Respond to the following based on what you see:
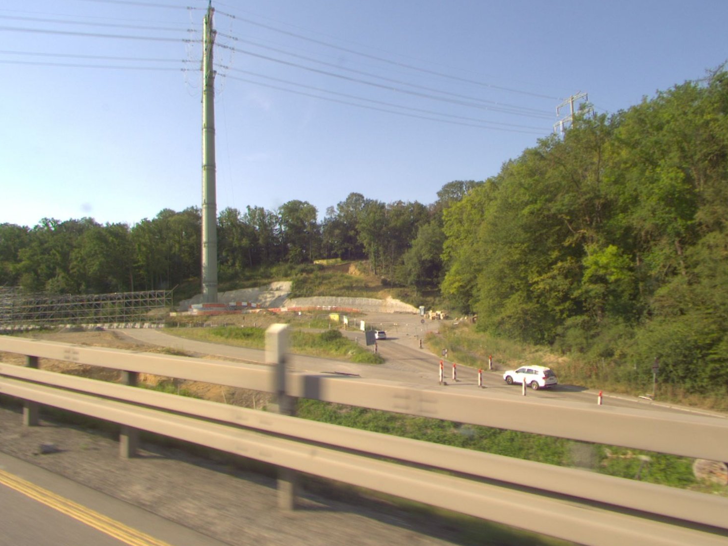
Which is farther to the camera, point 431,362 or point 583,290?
point 431,362

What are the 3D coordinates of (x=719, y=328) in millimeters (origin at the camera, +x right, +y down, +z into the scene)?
(24720, 3719, 32532)

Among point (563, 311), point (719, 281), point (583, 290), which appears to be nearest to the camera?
point (719, 281)

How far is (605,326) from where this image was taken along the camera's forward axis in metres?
44.5

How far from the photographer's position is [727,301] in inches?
1183

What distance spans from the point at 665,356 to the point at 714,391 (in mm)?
3655

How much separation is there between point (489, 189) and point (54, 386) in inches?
2335

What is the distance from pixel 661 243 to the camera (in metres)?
41.6

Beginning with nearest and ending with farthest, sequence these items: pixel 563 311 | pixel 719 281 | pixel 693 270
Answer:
1. pixel 719 281
2. pixel 693 270
3. pixel 563 311

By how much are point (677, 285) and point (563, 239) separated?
18.6 m

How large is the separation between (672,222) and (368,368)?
30178mm

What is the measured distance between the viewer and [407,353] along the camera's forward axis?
61403 millimetres

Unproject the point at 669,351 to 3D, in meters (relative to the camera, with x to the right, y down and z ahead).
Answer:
(22.00, 5.43, 33.92)

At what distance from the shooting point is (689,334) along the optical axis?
3314cm

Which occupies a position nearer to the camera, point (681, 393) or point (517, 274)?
point (681, 393)

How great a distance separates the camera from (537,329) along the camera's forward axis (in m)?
51.7

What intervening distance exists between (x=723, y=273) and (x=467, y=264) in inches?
1156

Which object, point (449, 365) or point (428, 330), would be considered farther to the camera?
point (428, 330)

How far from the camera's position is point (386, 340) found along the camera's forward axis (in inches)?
3021

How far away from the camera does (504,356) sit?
173 feet

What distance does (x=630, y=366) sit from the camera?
124 ft

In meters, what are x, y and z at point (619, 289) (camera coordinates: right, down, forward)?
(25.01, 1.51, 46.28)

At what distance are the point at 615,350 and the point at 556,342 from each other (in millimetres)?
7334
